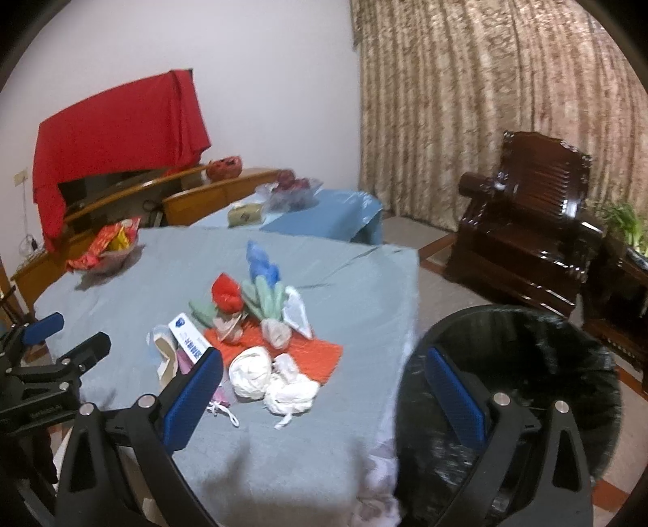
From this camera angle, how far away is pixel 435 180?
199.3cm

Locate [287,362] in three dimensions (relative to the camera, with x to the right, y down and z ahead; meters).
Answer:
(-0.040, 0.092, 0.256)

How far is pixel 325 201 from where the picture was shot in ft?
3.300

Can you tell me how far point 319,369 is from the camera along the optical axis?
28.2 centimetres

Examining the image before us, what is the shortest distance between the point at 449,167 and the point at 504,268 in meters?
1.243

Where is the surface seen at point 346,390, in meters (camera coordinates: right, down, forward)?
(0.025, 0.129, 0.260)

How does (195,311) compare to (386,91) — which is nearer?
(195,311)

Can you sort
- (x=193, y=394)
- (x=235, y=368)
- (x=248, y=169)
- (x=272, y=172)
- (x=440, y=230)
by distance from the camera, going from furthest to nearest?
(x=440, y=230), (x=248, y=169), (x=272, y=172), (x=235, y=368), (x=193, y=394)

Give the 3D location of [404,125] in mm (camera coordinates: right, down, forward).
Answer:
(764, -1439, 1968)

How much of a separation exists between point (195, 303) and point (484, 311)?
0.477 metres

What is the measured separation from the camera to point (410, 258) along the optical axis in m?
0.517

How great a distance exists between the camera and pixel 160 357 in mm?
269

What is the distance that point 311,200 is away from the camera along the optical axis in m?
0.963

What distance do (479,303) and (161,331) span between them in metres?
1.360

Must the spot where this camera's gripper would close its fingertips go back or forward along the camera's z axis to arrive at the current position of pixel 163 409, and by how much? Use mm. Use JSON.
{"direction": "back", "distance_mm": 67}

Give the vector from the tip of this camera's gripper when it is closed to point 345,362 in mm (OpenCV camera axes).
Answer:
(25, 72, 171)

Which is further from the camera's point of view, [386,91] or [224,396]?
[386,91]

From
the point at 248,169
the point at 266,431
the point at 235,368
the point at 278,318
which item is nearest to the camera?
the point at 266,431

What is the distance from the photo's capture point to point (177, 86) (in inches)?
38.19

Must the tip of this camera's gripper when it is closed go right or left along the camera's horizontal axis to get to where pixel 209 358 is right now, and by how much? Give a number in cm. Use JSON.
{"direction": "left", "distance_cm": 5.2}

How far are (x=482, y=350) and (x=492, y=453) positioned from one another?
35.3 cm

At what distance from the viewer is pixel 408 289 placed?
1.347 feet

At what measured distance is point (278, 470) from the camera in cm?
18.0

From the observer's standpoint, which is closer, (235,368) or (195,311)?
(235,368)

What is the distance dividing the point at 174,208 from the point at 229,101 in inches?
39.31

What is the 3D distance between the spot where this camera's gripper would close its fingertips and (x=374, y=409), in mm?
154

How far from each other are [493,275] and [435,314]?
394mm
